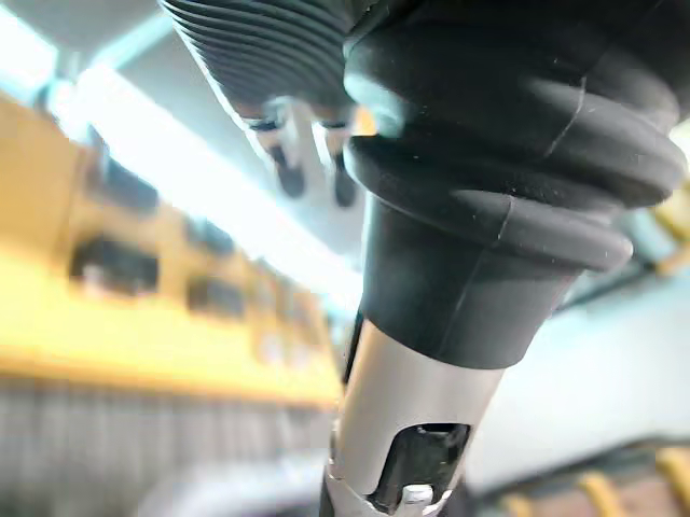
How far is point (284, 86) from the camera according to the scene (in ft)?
0.283

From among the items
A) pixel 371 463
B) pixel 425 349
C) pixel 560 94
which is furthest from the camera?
pixel 371 463

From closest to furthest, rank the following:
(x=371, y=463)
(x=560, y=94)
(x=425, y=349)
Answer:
(x=560, y=94)
(x=425, y=349)
(x=371, y=463)

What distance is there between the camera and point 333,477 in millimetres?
132

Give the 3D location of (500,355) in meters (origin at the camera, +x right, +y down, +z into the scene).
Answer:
(0.031, 0.019, 0.070)

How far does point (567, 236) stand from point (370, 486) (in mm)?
116

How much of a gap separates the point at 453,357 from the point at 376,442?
65 millimetres

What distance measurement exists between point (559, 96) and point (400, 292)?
0.138 ft

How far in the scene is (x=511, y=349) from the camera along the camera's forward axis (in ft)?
0.230

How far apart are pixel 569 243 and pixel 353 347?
66 mm

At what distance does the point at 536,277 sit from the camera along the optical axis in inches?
2.39

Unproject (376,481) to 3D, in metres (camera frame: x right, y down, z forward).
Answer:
(0.008, 0.079, 0.121)

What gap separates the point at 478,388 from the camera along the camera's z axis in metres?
0.074

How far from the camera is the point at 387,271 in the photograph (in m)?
0.070

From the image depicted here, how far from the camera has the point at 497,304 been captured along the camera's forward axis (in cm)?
6.5

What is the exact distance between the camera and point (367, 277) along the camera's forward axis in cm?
7.8

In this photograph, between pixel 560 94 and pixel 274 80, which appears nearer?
pixel 560 94

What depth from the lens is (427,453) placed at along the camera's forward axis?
0.081 metres

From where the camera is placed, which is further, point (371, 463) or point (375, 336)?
point (371, 463)

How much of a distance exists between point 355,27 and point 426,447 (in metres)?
0.089

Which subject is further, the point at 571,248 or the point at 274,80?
the point at 274,80

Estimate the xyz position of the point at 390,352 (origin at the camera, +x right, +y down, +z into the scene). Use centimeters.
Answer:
(0.8, 1.9, 7.5)

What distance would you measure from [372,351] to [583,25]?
72 mm
